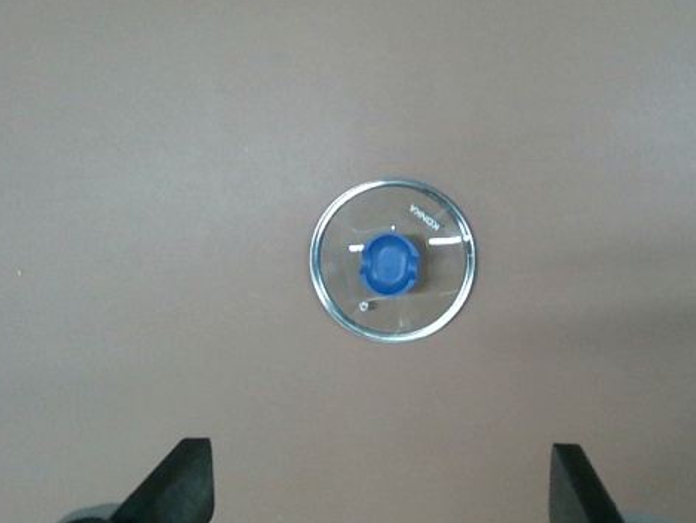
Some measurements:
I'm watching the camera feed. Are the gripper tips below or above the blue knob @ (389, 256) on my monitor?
below
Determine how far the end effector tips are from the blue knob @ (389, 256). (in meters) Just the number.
0.397
